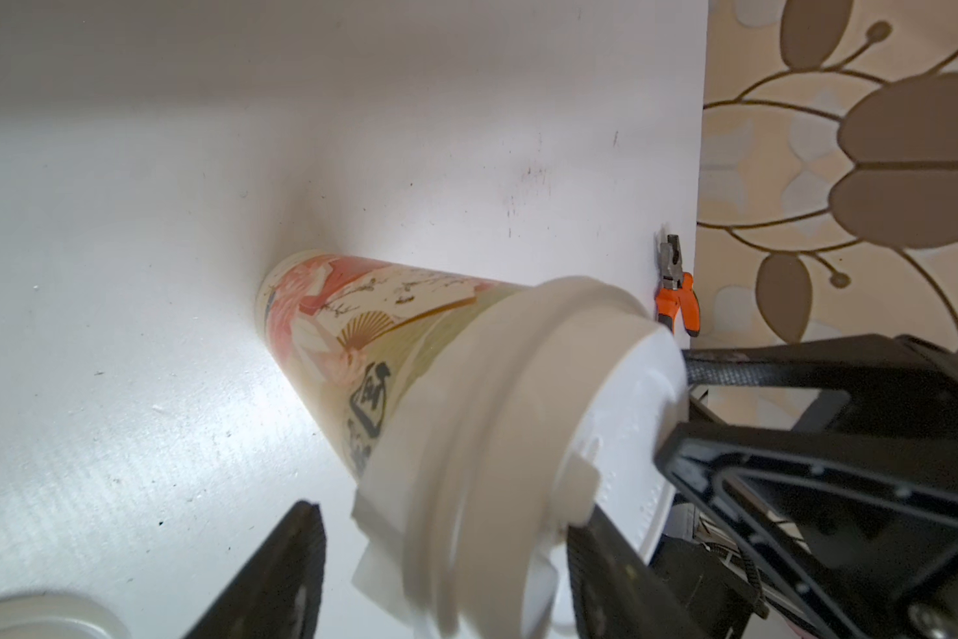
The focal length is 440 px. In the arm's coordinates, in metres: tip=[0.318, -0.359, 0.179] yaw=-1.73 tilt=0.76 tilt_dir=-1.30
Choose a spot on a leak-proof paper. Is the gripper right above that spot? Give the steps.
Leak-proof paper: pixel (385, 498)
Where the gripper would land: (446, 523)
Error right in the picture: about -0.011 m
Error up in the picture: about 0.008 m
Picture right, in the arm's axes = (cos(yaw), sin(yaw)) = (cos(-1.73), sin(-1.73)) = (-0.159, -0.987)
Picture up, in the arm's axes = (-sin(yaw), cos(yaw)) = (0.987, -0.159)
Move = error right * picture right + error up * picture up = -0.011 * (-0.159, -0.987) + 0.008 * (0.987, -0.159) = (0.010, 0.010) m
New position = tip + move = (0.318, -0.359) + (0.010, 0.010) = (0.328, -0.349) m
Length of the move = sqrt(0.010^2 + 0.010^2) = 0.014 m
Lined up (within 0.02 m)? 0.014 < 0.02, so yes
